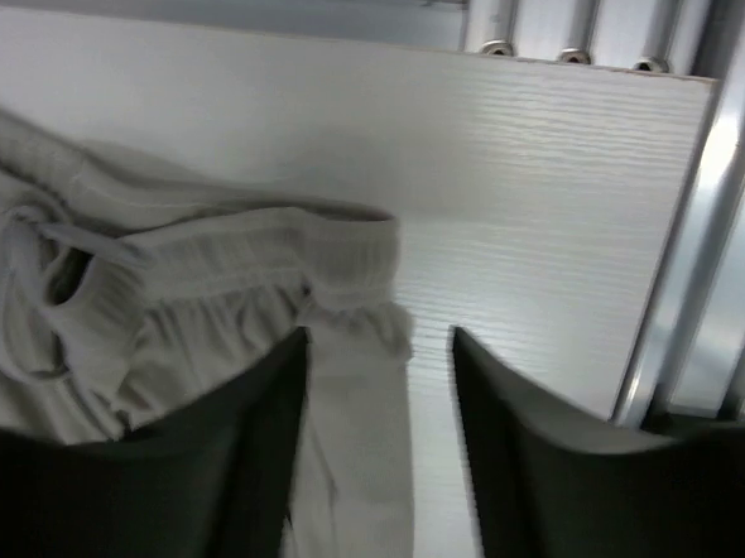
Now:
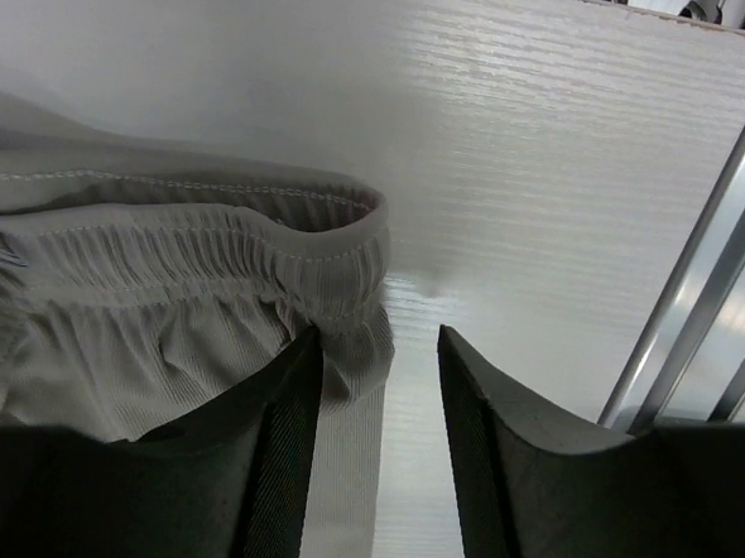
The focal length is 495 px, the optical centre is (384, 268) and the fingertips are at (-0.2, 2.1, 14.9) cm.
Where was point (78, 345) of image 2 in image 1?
[180, 330]
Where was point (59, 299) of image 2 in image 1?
[167, 297]
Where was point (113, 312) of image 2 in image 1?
[205, 300]
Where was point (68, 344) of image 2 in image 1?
[172, 330]
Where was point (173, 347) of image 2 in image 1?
[248, 325]
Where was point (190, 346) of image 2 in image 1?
[259, 324]
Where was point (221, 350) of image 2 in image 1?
[281, 326]
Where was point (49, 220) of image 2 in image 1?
[166, 233]
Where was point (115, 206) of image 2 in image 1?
[208, 219]
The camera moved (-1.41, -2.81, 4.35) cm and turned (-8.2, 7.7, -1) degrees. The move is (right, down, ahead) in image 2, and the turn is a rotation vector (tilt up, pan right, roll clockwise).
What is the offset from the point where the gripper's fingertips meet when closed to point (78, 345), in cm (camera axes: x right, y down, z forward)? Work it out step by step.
Match in image 1: (180, 330)
Lens distortion: small
With the camera's turn undone = (180, 330) rotated by (8.2, -7.7, 1) degrees = (98, 256)
Parallax in y = 256 − 345 = -89 px
Pixels from centre = 256 − 268 = -12 px
Depth = (focal length × move down − pixels from centre × move ahead) / parallax = (495 × (-2.81) − (-12) × 4.35) / (-89) = (-1390.95 − (-52.2)) / (-89) = -1338.75 / (-89) = 15.0 cm
Right of the camera = (x − centre x) × depth / focal length = (78 − 384) × 15.0 / 495 = -9.3 cm
Down from the camera = (y − centre y) × depth / focal length = (345 − 268) × 15.0 / 495 = 2.3 cm
Offset = (right, down, depth) − fingertips = (-9.3, 2.3, 15.0) − (-0.2, 2.1, 14.9) = (-9.1, 0.2, 0.1) cm
Would closing now pinch that exact spot? no
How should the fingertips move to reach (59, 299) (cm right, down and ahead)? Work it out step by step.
Match in image 1: (167, 297)
Lens distortion: small
With the camera's turn undone = (167, 297) rotated by (8.2, -7.7, 1) degrees = (82, 221)
Parallax in y = 221 − 299 = -78 px
Pixels from centre = 221 − 268 = -47 px
Depth = (focal length × move down − pixels from centre × move ahead) / parallax = (495 × (-2.81) − (-47) × 4.35) / (-78) = (-1390.95 − (-204.45)) / (-78) = -1186.5 / (-78) = 15.2 cm
Right of the camera = (x − centre x) × depth / focal length = (59 − 384) × 15.2 / 495 = -10.0 cm
Down from the camera = (y − centre y) × depth / focal length = (299 − 268) × 15.2 / 495 = 1.0 cm
Offset = (right, down, depth) − fingertips = (-10.0, 1.0, 15.2) − (-0.2, 2.1, 14.9) = (-9.8, -1.1, 0.3) cm
Would closing now pinch that exact spot? no
